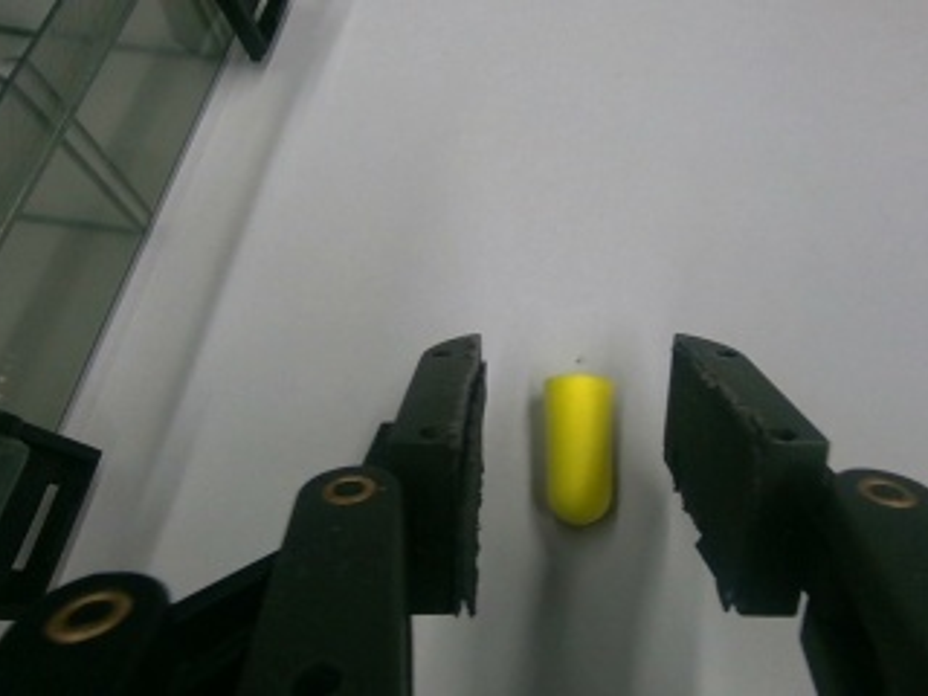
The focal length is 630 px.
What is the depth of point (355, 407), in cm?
12.0
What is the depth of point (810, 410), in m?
0.12
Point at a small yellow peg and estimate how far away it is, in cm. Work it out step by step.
Pixel: (575, 442)
Edges: (577, 372), (582, 526)
Span in pixels = sqrt((582 - 577)^2 + (526 - 372)^2) = 154 px
Actual span ≈ 2.6 cm
Depth = focal length * actual span / span in pixels = 630 * 2.6 / 154 = 10.6 cm
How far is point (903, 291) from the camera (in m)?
0.14
